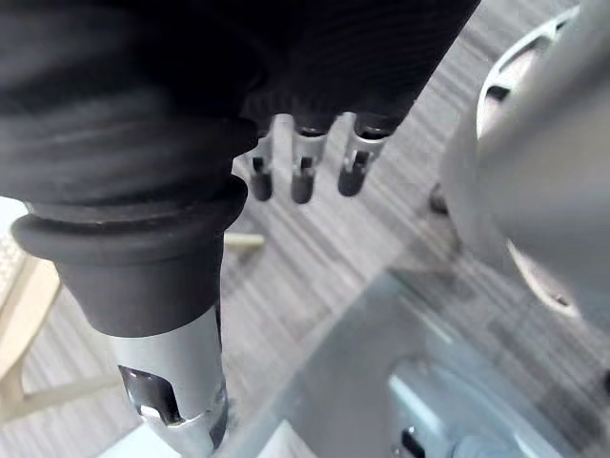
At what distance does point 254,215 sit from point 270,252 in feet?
0.333

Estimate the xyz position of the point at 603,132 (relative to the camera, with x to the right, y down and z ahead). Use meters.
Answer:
(0.120, -0.042, 0.109)

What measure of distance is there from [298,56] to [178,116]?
3.5 cm

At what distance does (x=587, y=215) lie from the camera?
0.123 m

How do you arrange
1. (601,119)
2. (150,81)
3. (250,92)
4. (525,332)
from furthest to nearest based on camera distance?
(525,332), (601,119), (250,92), (150,81)

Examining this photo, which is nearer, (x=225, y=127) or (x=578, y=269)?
(x=225, y=127)

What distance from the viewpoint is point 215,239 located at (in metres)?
0.062

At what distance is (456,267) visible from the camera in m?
0.586

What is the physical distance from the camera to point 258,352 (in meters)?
0.717

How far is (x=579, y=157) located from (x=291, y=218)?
1.913 feet

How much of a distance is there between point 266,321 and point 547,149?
65.3 centimetres

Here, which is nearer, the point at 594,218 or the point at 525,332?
the point at 594,218

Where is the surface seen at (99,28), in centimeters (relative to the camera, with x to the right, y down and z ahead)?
(-2.5, -2.7, 3.6)

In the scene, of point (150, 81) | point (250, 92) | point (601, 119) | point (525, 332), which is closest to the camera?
point (150, 81)

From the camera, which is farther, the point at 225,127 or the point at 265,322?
the point at 265,322

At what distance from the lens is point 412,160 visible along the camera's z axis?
604 millimetres

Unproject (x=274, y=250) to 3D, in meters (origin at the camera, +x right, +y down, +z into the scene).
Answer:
(-0.055, 0.024, 0.702)

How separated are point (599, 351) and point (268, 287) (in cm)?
65.8

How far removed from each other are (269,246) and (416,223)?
340 mm

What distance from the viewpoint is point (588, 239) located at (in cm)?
12.7

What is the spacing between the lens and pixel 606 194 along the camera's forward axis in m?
0.112

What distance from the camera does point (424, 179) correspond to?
599mm

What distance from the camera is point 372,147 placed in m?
0.129
